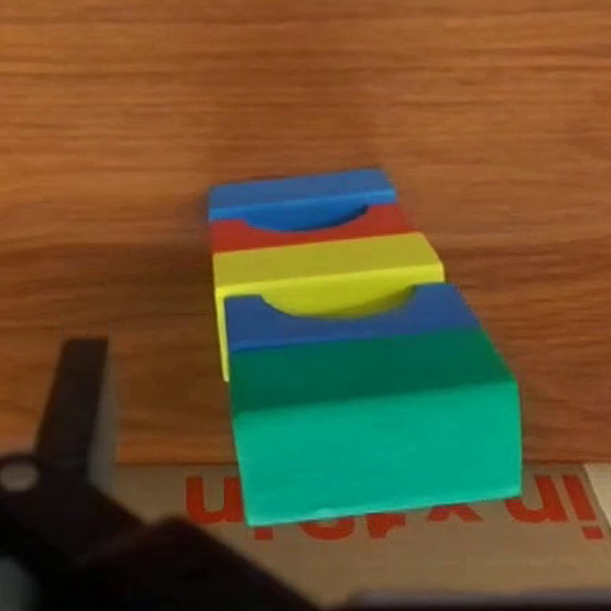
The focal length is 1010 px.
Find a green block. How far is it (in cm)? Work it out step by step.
Pixel: (375, 451)
Endpoints: (235, 439), (519, 412)
Apparent size = √((519 - 235)² + (439 - 412)²) = 285 px
Real size ≈ 6.0 cm
Distance from the camera = focal length · real size / apparent size = 1010 · 6.0 / 285 = 21.3 cm
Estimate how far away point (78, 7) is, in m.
0.328
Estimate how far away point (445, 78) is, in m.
0.336
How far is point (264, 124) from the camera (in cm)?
34.1
